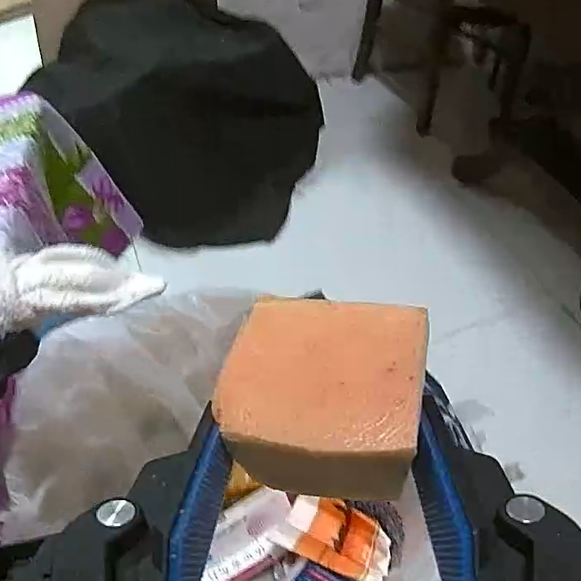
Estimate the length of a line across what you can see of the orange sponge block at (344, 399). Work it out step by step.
Physical size: about 4.4 cm
Edge pixels: (216, 389), (420, 406)
Apparent size = sqrt((420 - 216)^2 + (406 - 389)^2) = 205 px
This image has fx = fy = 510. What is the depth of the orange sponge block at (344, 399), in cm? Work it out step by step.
Depth = focal length * physical size / apparent size = 510 * 4.4 / 205 = 10.9 cm
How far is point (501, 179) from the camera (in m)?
1.32
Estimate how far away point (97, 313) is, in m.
0.17
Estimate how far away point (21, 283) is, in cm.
15.4
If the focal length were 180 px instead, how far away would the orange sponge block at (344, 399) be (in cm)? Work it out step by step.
Depth = focal length * physical size / apparent size = 180 * 4.4 / 205 = 3.9 cm
